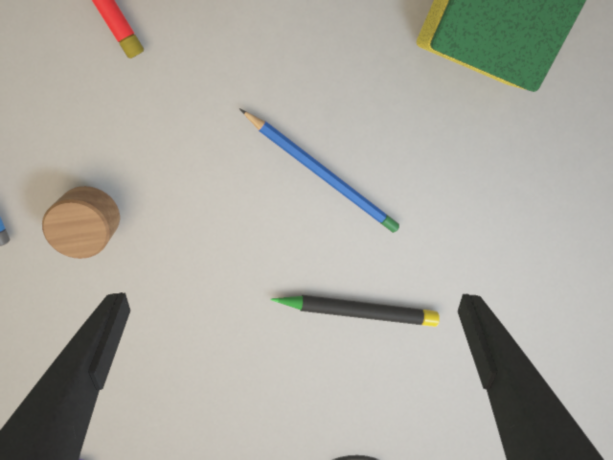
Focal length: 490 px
* **the point at 414,315 depth estimate (millimetres):** 341
* **closer: the marker seen at 361,310 or the cylinder seen at 80,222:** cylinder
* **range to the pencil seen at 322,172 (millimetres):** 297
* **the pencil seen at 322,172 to the cylinder seen at 80,222 dist (millimetres):** 141
* **the point at 32,103 camera range (millimetres):** 273
* **distance between the point at 389,100 and the point at 144,449 (millimetres):** 315
